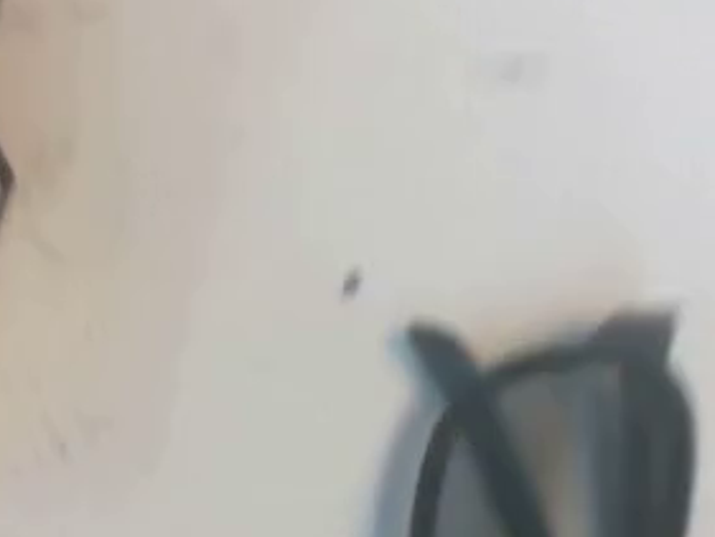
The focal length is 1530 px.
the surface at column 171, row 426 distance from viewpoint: 279 mm
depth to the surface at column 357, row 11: 299 mm
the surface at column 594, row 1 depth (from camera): 300 mm
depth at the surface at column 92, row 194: 290 mm
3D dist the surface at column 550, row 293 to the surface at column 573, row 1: 56 mm
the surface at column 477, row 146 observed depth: 293 mm
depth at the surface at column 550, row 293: 286 mm
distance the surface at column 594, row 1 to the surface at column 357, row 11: 44 mm
